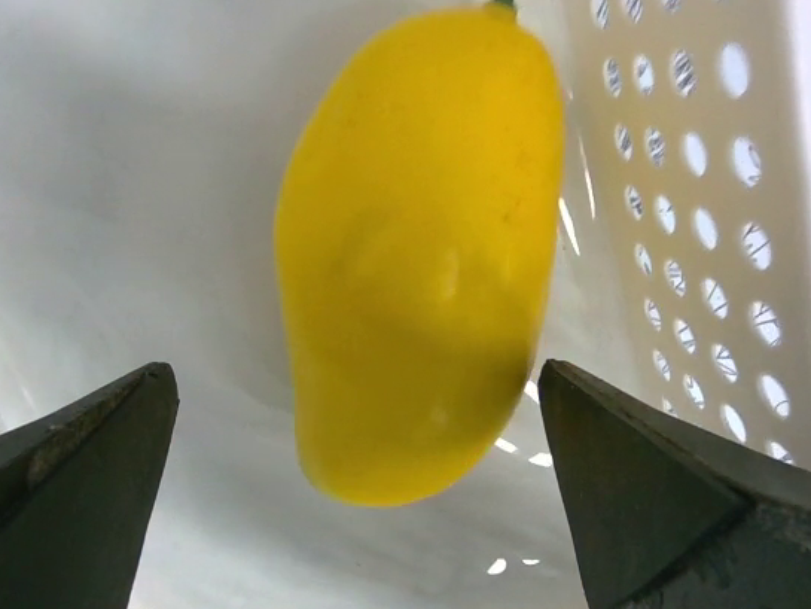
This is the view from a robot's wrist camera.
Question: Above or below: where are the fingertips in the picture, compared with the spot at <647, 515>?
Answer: Above.

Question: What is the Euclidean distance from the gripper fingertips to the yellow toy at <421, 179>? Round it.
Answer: About 0.05 m.

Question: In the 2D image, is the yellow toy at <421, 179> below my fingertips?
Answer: No.

